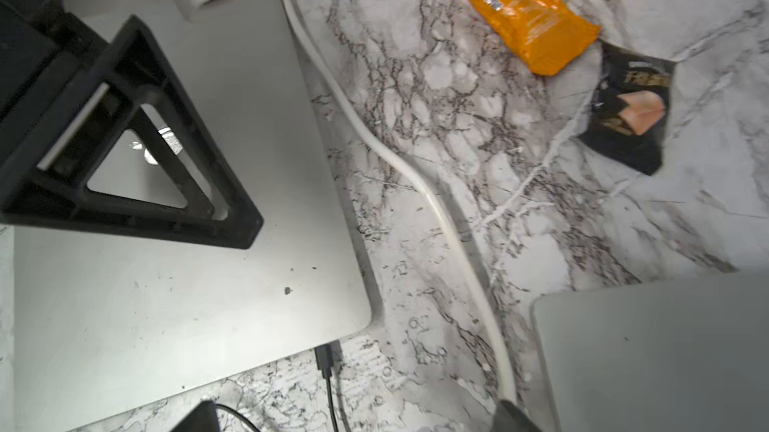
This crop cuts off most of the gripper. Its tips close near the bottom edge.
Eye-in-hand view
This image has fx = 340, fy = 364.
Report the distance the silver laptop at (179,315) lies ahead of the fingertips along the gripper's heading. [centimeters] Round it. Close to 10 centimeters.
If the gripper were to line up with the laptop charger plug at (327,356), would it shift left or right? Left!
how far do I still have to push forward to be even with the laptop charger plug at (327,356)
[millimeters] Around 85 millimeters forward.
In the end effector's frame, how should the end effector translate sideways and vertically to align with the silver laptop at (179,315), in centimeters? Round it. Move the gripper 11 centimeters left and 5 centimeters down.
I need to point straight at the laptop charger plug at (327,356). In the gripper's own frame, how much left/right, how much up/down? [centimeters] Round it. Go 2 centimeters left and 6 centimeters down.
